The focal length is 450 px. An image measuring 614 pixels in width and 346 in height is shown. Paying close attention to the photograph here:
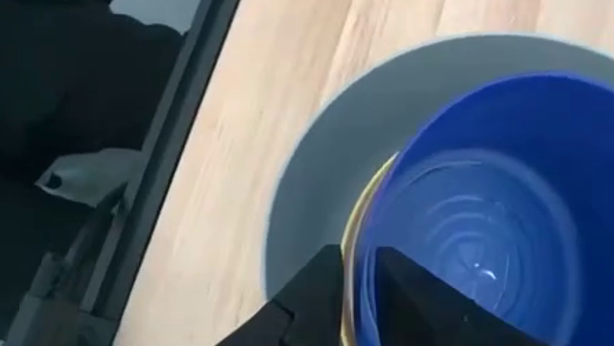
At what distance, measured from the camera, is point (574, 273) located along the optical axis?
14.0 cm

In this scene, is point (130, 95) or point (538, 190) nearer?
point (538, 190)

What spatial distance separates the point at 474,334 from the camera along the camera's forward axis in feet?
0.205

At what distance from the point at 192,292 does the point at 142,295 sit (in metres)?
0.024

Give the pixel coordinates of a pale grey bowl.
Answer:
(315, 184)

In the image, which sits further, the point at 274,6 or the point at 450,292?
the point at 274,6

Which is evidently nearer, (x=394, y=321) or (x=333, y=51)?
(x=394, y=321)

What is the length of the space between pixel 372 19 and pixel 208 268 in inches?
6.10

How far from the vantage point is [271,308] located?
0.234ft

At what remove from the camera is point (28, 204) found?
0.466 m

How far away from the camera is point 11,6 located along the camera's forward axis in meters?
0.494

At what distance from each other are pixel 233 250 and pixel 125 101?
33.8cm

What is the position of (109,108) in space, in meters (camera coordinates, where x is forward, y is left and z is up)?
(0.488, 0.211, 0.069)

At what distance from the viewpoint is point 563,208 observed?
0.140 meters

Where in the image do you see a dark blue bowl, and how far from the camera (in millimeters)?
[548,226], 142 millimeters

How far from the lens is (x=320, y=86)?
234 mm

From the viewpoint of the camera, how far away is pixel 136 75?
0.492 m

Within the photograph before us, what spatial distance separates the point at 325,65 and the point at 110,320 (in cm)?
16.3

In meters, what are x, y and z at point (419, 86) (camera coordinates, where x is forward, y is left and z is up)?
(0.176, -0.045, 0.034)
